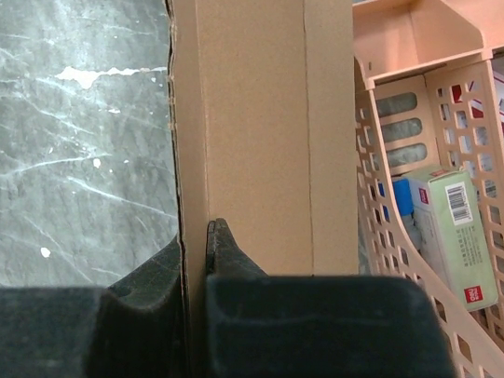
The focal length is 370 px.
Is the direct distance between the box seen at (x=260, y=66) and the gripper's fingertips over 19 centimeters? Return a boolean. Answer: false
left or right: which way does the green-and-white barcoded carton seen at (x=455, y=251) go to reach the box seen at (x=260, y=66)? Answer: left
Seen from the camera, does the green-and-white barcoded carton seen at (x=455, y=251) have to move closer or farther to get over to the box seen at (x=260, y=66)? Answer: closer
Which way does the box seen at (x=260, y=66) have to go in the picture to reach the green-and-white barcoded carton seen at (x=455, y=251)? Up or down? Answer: down
